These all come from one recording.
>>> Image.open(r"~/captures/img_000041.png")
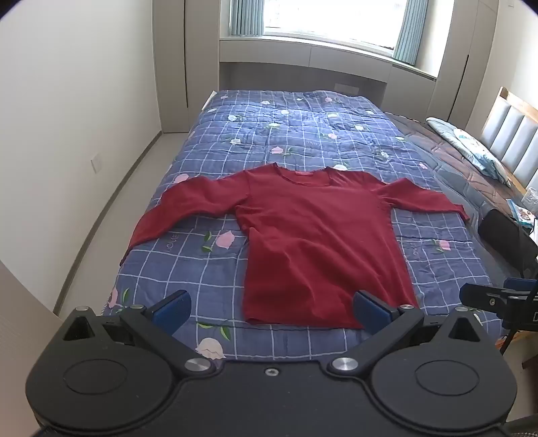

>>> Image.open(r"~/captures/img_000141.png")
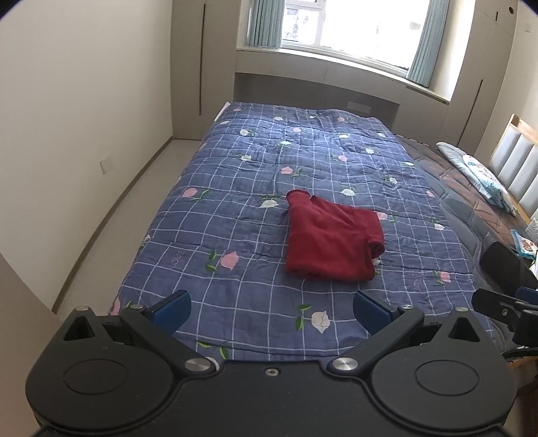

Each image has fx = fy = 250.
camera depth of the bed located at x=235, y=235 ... 638 mm
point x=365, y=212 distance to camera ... 686 mm
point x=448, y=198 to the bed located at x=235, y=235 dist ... 1013 mm
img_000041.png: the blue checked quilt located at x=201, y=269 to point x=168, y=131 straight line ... 2008 mm
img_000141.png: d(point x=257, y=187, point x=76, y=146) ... 985 mm
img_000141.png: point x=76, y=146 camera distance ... 925 mm
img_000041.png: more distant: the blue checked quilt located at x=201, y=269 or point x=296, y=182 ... point x=296, y=182
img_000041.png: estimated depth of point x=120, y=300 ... 442 mm
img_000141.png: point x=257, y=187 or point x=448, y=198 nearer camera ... point x=257, y=187
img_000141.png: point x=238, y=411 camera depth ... 45 mm
